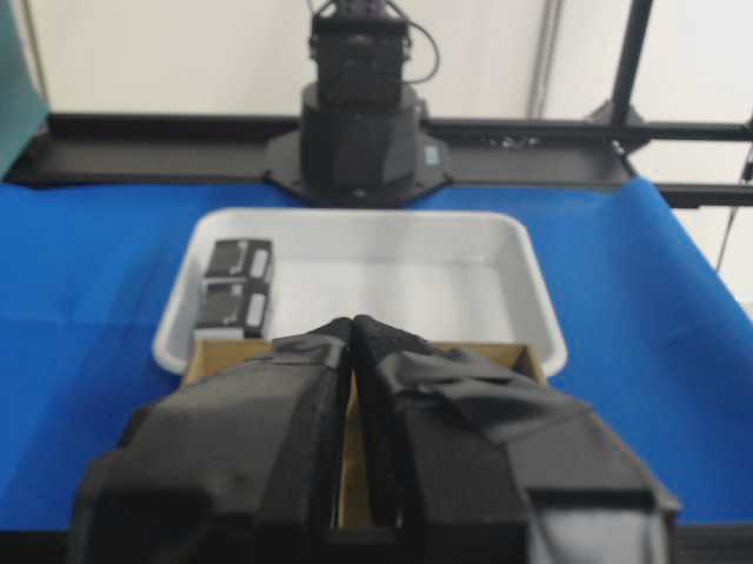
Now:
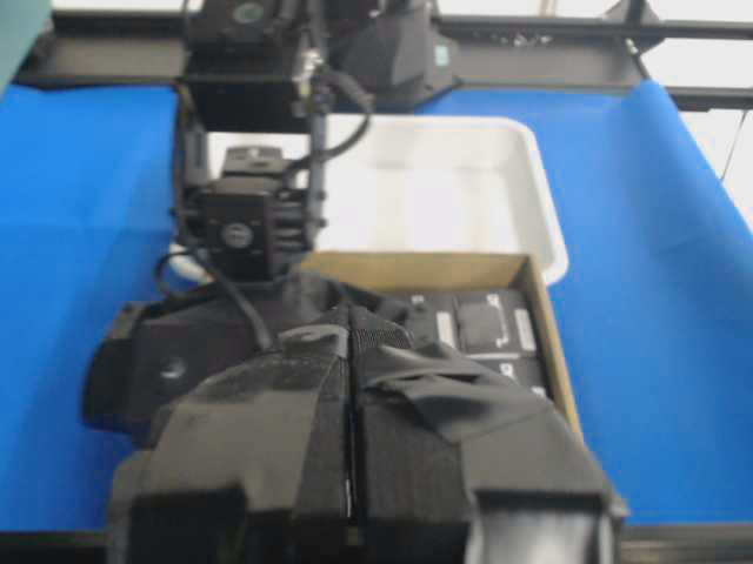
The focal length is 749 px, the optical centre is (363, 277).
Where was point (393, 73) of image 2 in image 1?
[384, 171]
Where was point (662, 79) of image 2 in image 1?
[651, 177]
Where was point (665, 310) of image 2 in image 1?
[669, 404]
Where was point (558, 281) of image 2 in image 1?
[557, 373]
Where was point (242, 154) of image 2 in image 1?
[232, 246]
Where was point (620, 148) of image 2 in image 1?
[613, 242]
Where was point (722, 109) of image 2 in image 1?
[712, 206]
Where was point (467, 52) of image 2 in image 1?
[457, 152]
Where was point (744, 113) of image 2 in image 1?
[734, 210]
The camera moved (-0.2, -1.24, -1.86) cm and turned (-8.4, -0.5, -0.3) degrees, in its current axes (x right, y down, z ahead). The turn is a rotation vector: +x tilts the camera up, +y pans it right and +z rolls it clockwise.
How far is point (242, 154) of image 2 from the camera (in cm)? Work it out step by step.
Match in image 1: (232, 246)
Lens distortion: small
Corrected for the turn = (232, 246) rotated by (8.4, 0.5, 0.3) degrees = (237, 134)
Shift in y = 134 - 154 = -20 px
Pixels from centre = 134 - 277 = -143 px
Depth = (focal length · move down - pixels from centre · move ahead) / shift = (749 · (-1.24) - (-143) · (-1.86)) / (-20) = (-928.76 - 265.98) / (-20) = -1194.74 / (-20) = 59.7 cm
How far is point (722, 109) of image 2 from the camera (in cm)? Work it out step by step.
Match in image 1: (712, 206)
Lens distortion: small
Corrected for the turn = (712, 206) rotated by (8.4, 0.5, 0.3) degrees = (730, 94)
Shift in y = 94 - 109 = -15 px
Pixels from centre = 94 - 277 = -183 px
Depth = (focal length · move down - pixels from centre · move ahead) / shift = (749 · (-1.24) - (-183) · (-1.86)) / (-15) = (-928.76 - 340.38) / (-15) = -1269.14 / (-15) = 84.6 cm
